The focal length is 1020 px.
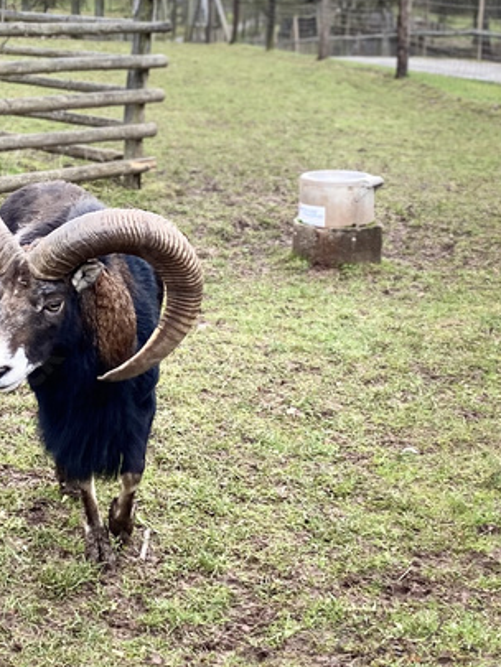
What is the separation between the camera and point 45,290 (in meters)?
3.13

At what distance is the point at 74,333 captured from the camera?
3272 millimetres

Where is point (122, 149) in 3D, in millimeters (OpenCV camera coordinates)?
(-1347, -1958, 10627)

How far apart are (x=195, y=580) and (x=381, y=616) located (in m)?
0.61

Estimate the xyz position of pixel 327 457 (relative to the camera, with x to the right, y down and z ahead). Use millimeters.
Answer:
(312, 514, 4491)

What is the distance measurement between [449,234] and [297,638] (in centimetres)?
559

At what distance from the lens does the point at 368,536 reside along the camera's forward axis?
12.8ft

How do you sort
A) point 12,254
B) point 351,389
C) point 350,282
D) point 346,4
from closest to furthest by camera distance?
point 12,254 < point 351,389 < point 350,282 < point 346,4

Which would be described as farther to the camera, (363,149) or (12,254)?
(363,149)

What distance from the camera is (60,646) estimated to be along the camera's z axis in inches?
124

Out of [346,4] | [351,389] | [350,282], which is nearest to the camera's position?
[351,389]

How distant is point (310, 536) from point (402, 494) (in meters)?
0.53

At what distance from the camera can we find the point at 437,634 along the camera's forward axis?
3386 millimetres

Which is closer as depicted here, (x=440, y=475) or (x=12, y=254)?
(x=12, y=254)

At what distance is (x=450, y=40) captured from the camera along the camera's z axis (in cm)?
2656

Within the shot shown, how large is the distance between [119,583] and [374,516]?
3.52 ft

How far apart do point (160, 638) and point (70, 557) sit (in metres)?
0.53

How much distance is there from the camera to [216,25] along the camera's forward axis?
108 ft

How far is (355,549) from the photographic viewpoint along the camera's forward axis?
3806 millimetres

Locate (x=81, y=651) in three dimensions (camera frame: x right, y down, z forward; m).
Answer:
(-0.51, 0.95, 3.12)

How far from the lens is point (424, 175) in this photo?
10.8 m

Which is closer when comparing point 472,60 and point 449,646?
point 449,646

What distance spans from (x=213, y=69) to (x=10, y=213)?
18.0 m
